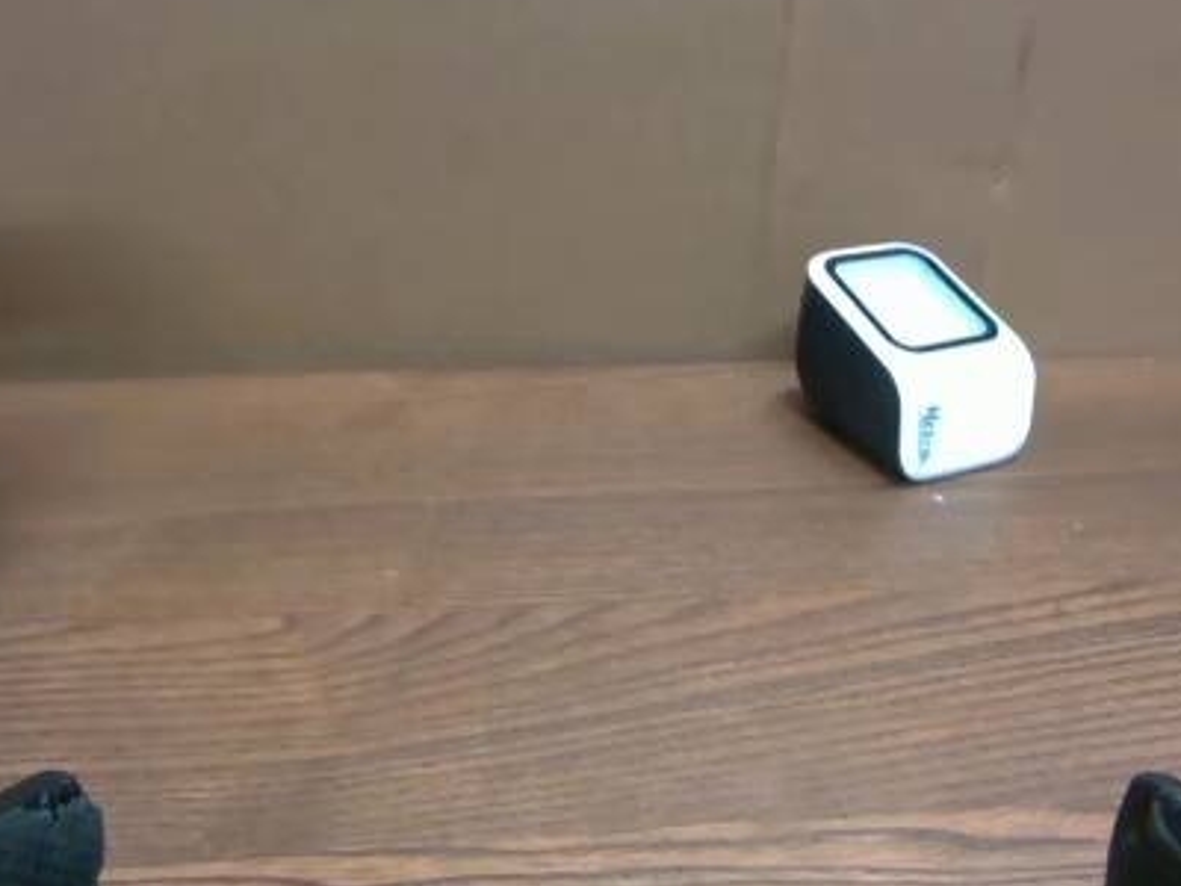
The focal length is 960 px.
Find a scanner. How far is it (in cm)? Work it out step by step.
Pixel: (913, 358)
Edges: (807, 273), (1004, 459)
Apparent span = √((1004 - 807)² + (459 - 273)²) = 271 px
Real span ≈ 14.4 cm
Depth = focal length × real span / apparent span = 960 × 14.4 / 271 = 51.0 cm
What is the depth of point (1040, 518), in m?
0.468
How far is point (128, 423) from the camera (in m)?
0.550
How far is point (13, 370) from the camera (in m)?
0.627
